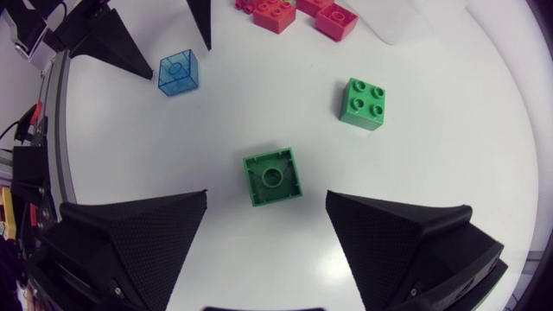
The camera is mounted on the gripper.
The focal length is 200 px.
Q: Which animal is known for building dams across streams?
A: The beaver
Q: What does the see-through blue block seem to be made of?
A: It seems to be made of clear, blue-tinted plastic.
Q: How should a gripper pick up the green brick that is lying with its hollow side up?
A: Close the fingers gently on two opposite outer walls of the brick, keeping them level, and then lift it straight up.
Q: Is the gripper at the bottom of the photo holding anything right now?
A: No, its two black fingers are open and nothing is held between them.
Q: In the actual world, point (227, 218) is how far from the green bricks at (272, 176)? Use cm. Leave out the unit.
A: 4.9
